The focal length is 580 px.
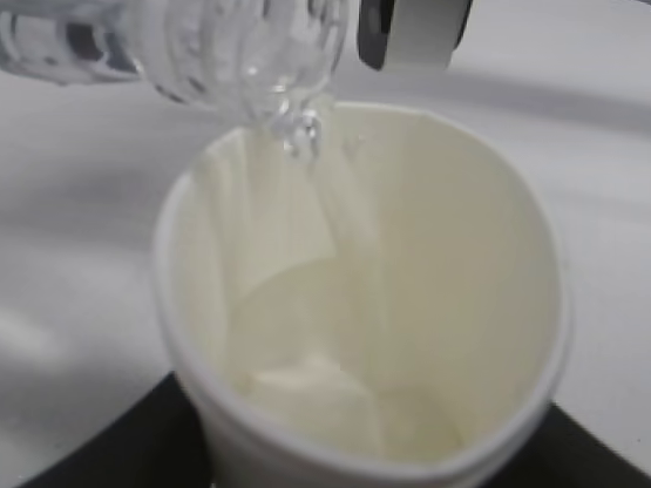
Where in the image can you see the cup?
(456,263)

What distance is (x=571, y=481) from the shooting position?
7.5 centimetres

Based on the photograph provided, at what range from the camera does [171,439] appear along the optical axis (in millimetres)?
85

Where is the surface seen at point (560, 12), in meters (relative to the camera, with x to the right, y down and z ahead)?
(0.212, -0.210, 0.513)

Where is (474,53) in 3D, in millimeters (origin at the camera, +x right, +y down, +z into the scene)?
(112, -144, 429)

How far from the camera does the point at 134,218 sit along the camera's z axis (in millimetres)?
263

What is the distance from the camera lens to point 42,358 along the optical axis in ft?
0.668

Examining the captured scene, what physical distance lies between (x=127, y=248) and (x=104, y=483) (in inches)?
7.30

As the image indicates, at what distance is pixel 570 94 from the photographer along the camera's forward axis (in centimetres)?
38.3

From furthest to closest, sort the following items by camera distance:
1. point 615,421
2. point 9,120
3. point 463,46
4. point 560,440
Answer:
point 463,46 → point 9,120 → point 615,421 → point 560,440

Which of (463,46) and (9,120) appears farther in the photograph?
(463,46)

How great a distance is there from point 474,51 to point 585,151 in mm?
146

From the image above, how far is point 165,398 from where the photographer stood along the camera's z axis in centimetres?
9.5

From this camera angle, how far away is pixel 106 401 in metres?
0.192

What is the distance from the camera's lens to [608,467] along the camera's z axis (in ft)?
0.256

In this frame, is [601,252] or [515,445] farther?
[601,252]

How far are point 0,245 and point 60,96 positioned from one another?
0.134m

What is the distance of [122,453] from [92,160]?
9.65 inches
